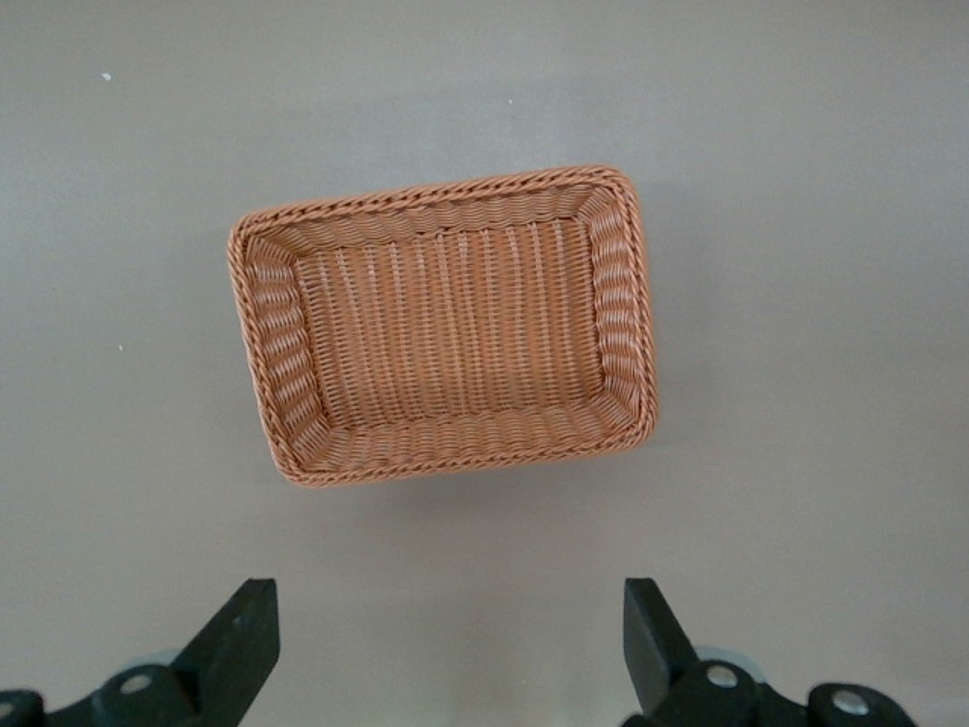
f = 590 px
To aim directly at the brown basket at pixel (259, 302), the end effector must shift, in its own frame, up.
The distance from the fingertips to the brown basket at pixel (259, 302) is 41 cm.
